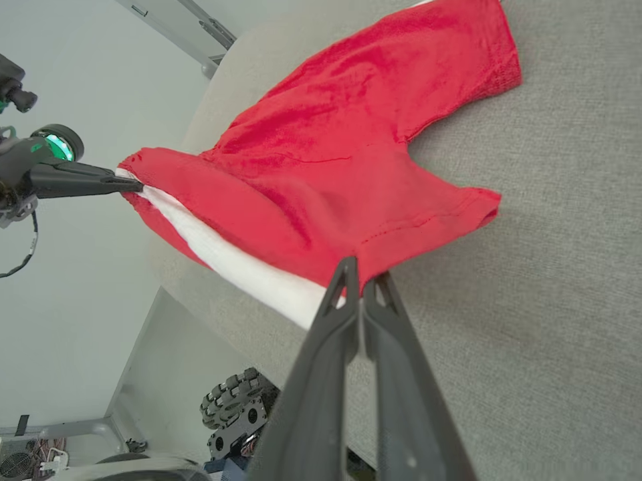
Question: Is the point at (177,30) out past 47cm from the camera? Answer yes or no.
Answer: yes

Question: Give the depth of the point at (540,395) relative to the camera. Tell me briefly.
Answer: 17.9cm or so.

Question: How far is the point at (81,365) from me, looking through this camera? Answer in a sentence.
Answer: The point at (81,365) sits about 107.0cm away.

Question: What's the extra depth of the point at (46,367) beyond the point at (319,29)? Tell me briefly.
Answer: 54.9cm, approximately.

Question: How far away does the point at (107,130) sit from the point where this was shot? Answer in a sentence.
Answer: Its depth is about 92.5cm.

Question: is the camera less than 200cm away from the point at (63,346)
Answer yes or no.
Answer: yes

